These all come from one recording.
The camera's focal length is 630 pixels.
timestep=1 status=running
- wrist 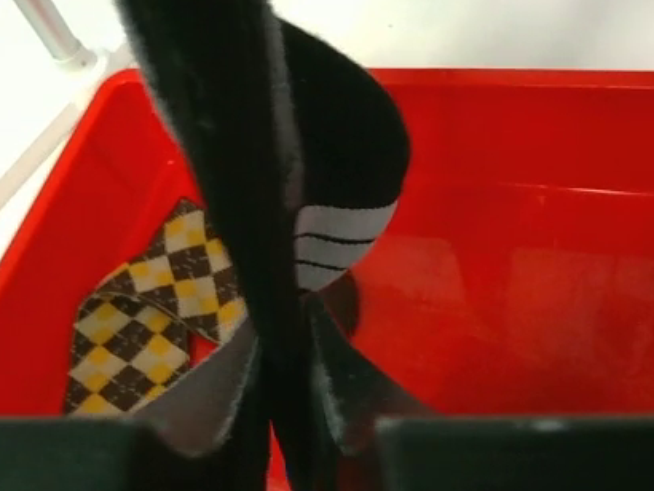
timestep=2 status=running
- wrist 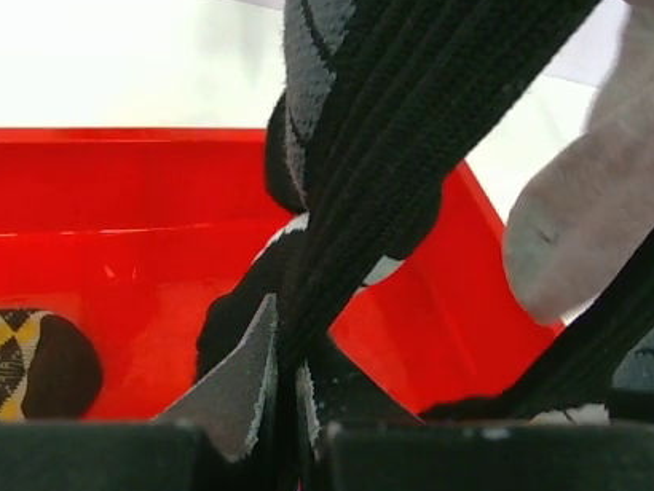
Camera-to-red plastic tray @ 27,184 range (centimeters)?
about 35.3 cm
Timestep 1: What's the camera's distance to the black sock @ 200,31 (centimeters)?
about 5.5 cm
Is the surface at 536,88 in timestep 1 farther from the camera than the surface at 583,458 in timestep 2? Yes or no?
yes
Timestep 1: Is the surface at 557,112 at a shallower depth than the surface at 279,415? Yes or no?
no
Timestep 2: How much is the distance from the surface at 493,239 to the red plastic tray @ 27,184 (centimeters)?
about 28.7 cm
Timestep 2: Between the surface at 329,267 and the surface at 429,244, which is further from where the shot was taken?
the surface at 429,244
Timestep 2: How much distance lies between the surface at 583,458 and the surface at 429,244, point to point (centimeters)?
about 43.1 cm
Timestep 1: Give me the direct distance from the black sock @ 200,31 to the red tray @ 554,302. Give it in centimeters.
about 30.9 cm
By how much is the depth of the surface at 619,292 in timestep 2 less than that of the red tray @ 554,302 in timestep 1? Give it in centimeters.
17.8 cm
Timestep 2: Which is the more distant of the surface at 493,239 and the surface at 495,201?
the surface at 495,201
